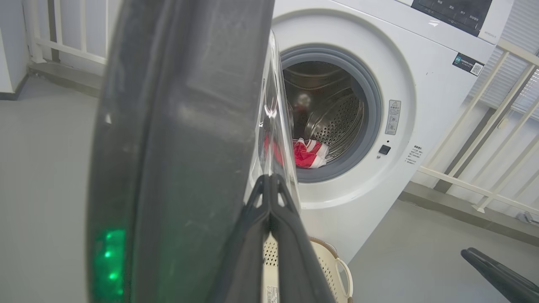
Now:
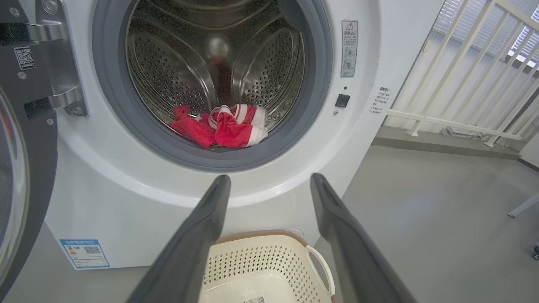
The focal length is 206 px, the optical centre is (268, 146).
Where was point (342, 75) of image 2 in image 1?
[386, 132]
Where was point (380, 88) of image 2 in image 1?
[414, 146]
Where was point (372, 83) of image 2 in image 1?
[408, 141]
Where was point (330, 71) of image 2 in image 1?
[377, 128]
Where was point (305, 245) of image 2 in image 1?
[335, 257]
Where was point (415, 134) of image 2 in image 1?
[481, 209]
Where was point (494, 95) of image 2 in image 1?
out of view
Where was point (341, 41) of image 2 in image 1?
[387, 111]
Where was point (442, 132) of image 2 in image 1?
[518, 217]
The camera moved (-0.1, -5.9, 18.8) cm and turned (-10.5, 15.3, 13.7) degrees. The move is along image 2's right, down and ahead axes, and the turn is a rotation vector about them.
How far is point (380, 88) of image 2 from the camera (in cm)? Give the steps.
Same point in image 1: (414, 146)
Lens distortion: small
With the camera's turn undone = (414, 146) rotated by (10.5, -15.3, -13.7) degrees = (339, 85)
Disparity in x = 339 - 380 = -41 px
Pixels from centre = 339 - 268 = 71 px
Depth = (focal length * move right - pixels from centre * move ahead) / disparity = (206 * (-0.1) - 71 * 18.8) / (-41) = (-20.6 - 1334.8) / (-41) = -1355.4 / (-41) = 33.1 cm
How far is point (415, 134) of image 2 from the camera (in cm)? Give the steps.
Same point in image 1: (481, 209)
Lens distortion: too large to triangulate
Depth: about 143.1 cm
